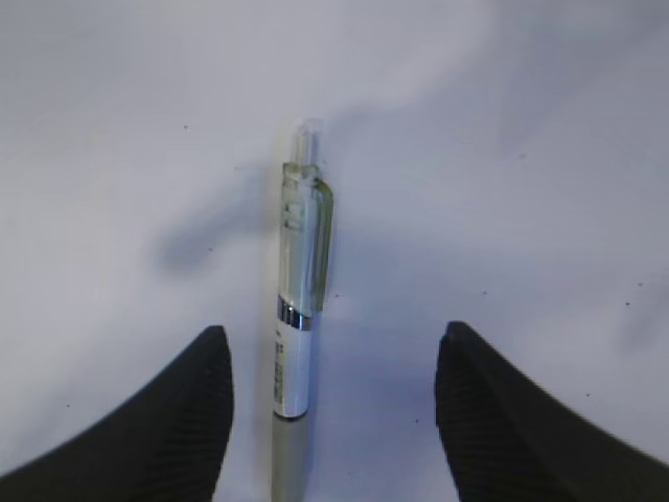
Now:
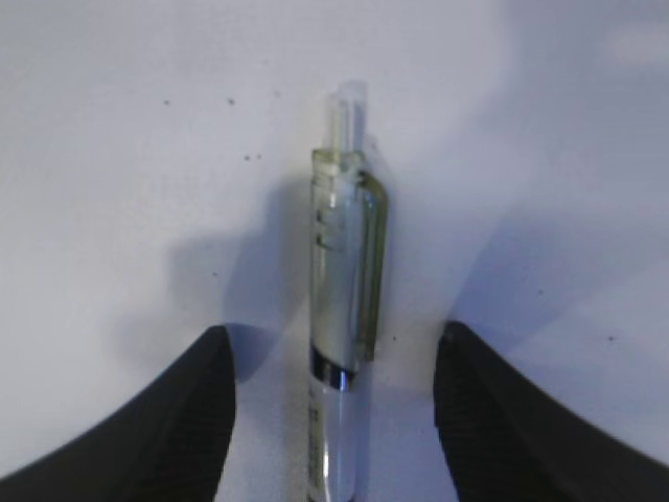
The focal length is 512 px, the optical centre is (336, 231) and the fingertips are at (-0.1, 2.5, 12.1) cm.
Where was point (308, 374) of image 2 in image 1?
[276, 320]
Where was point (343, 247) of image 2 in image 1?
[303, 228]
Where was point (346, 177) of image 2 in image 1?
[306, 182]
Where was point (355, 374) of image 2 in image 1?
[310, 319]
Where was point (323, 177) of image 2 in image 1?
[290, 181]
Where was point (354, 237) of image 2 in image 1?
[311, 222]
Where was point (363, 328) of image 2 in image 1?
[315, 286]
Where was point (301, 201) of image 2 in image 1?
[274, 198]
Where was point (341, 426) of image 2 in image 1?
[299, 356]
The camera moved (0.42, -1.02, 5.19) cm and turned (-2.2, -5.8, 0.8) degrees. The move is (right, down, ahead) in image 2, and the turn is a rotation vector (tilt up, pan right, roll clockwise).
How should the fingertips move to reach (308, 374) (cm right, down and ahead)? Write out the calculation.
Same point in image 1: (276, 320)
Lens distortion: small
Without the rotation = (276, 320) rotated by (2.2, 5.8, -0.8) degrees = (329, 300)
Parallax in y = 300 - 374 = -74 px
Pixels from centre = 300 - 231 = 69 px
Depth = (focal length * move down - pixels from centre * move ahead) / parallax = (512 * (-1.02) - 69 * 5.19) / (-74) = (-522.24 - 358.11) / (-74) = -880.35 / (-74) = 11.9 cm
Right of the camera = (x - centre x) * depth / focal length = (308 - 336) * 11.9 / 512 = -0.7 cm
Down from the camera = (y - centre y) * depth / focal length = (374 - 231) * 11.9 / 512 = 3.3 cm
Offset = (right, down, depth) - fingertips = (-0.7, 3.3, 11.9) - (-0.1, 2.5, 12.1) = (-0.6, 0.8, -0.2) cm
Between the fingers? yes
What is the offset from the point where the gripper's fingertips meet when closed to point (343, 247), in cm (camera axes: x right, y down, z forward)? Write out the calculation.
Same point in image 1: (303, 228)
Lens distortion: small
Without the rotation = (303, 228) rotated by (2.2, 5.8, -0.8) degrees = (355, 208)
Parallax in y = 208 - 247 = -39 px
Pixels from centre = 208 - 231 = -23 px
Depth = (focal length * move down - pixels from centre * move ahead) / parallax = (512 * (-1.02) - (-23) * 5.19) / (-39) = (-522.24 - (-119.37)) / (-39) = -402.87 / (-39) = 10.3 cm
Right of the camera = (x - centre x) * depth / focal length = (343 - 336) * 10.3 / 512 = 0.1 cm
Down from the camera = (y - centre y) * depth / focal length = (247 - 231) * 10.3 / 512 = 0.3 cm
Offset = (right, down, depth) - fingertips = (0.1, 0.3, 10.3) - (-0.1, 2.5, 12.1) = (0.2, -2.2, -1.8) cm
Between the fingers? no
